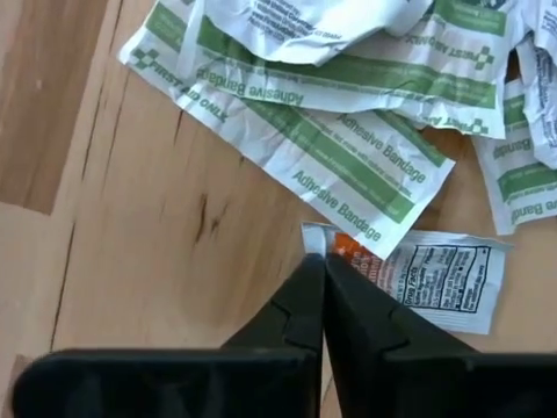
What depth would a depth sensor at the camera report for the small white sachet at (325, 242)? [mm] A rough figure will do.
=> 89
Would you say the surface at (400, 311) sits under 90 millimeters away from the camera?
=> Yep
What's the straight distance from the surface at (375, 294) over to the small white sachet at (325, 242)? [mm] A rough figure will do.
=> 17
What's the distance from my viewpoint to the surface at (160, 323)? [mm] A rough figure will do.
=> 87
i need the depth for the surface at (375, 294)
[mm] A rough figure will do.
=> 79
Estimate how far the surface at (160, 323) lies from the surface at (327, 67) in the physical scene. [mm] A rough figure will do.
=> 68
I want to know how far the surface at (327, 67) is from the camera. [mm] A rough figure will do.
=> 78
